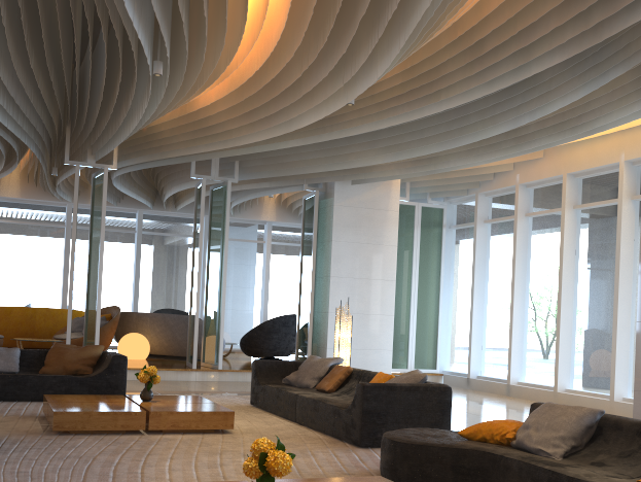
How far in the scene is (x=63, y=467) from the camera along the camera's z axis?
21.7 feet

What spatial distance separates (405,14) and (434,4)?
0.64 m

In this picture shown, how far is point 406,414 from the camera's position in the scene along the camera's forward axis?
26.6 feet

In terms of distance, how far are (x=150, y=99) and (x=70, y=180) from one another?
8.78 metres

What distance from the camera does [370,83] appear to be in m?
9.27

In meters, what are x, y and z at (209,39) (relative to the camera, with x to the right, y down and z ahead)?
(-1.26, -2.30, 10.90)

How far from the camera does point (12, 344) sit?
18661 millimetres

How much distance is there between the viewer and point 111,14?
27.4 ft

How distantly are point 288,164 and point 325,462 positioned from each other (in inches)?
344

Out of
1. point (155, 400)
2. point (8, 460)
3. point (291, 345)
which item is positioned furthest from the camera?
point (291, 345)

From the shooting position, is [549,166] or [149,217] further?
[149,217]

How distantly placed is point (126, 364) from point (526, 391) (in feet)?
20.7

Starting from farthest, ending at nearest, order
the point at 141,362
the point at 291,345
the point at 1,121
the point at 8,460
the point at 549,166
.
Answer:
the point at 291,345
the point at 141,362
the point at 549,166
the point at 1,121
the point at 8,460

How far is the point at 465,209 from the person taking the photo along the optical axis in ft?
56.0

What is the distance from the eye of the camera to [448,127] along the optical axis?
11926 mm

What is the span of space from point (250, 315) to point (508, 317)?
952cm

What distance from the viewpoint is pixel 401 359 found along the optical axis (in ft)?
55.2

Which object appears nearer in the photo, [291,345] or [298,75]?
[298,75]

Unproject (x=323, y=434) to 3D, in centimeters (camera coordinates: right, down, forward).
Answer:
(3, 189, 890)

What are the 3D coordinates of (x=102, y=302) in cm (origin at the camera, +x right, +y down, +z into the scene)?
(-512, 147, 2221)

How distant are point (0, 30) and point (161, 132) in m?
3.96

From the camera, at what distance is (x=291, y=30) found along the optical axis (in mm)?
9778

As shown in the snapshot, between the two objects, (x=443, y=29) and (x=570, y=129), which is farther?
(x=570, y=129)
